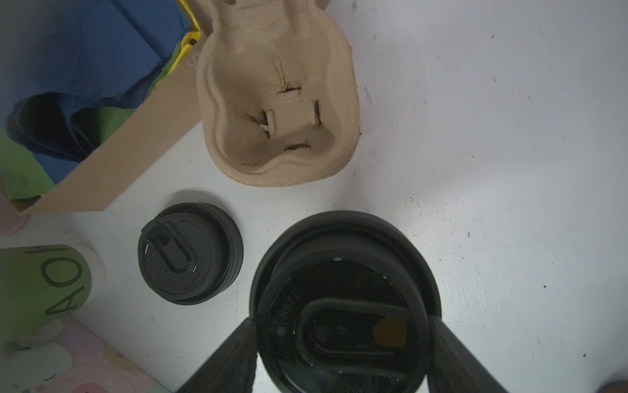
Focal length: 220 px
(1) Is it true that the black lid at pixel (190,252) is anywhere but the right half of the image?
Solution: yes
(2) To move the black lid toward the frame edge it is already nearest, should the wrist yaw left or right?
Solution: right
